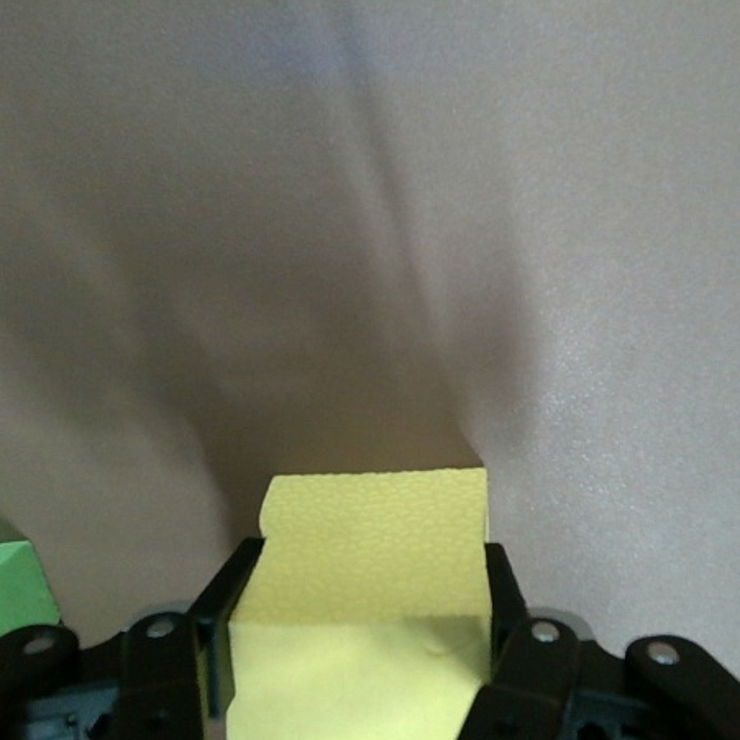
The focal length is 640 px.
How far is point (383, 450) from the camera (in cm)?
17.4
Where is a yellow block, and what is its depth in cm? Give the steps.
Pixel: (361, 621)
Edges: (240, 604), (489, 604)
Apparent size = 489 - 240 = 249 px
Actual size ~ 4.9 cm
Distance = focal length * actual size / apparent size = 640 * 4.9 / 249 = 12.6 cm
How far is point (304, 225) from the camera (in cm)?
15.7
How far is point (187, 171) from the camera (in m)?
0.154
